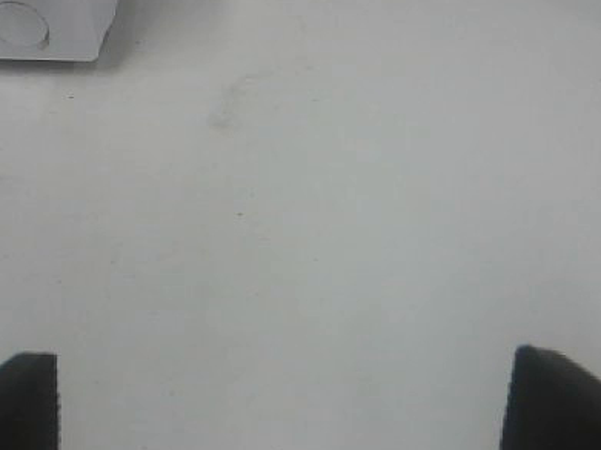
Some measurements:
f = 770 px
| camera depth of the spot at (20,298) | 42 cm |
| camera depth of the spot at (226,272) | 43 cm |
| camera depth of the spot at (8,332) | 40 cm |
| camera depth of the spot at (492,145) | 50 cm |
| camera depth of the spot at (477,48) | 56 cm |
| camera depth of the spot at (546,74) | 54 cm |
